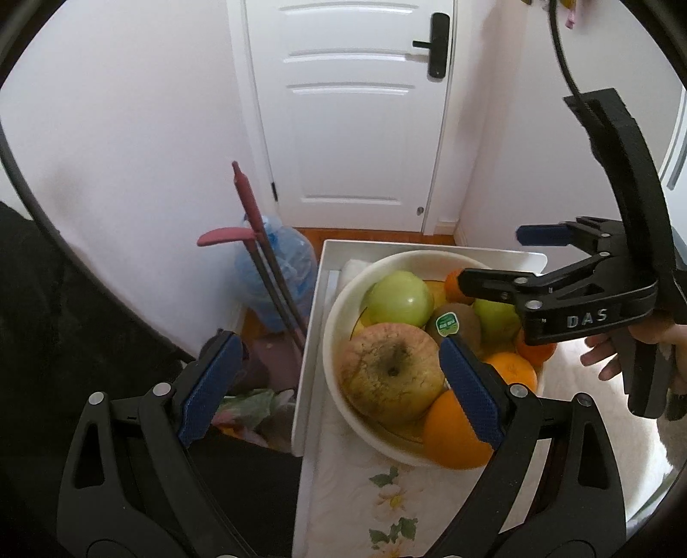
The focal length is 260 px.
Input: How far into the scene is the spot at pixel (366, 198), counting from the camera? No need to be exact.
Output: 1242 millimeters
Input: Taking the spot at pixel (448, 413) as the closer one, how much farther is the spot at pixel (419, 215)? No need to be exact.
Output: 1165 millimeters
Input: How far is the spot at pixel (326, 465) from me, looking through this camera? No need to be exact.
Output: 153 millimeters
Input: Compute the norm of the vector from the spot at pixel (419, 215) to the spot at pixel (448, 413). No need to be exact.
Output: 1253 millimeters
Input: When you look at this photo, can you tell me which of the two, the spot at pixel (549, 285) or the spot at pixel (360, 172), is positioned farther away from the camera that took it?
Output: the spot at pixel (360, 172)
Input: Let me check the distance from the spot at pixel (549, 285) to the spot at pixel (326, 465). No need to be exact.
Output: 189 millimeters
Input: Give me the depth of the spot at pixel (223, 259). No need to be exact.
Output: 905 millimeters
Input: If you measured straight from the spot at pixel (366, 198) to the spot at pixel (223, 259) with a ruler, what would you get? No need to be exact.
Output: 709 millimeters
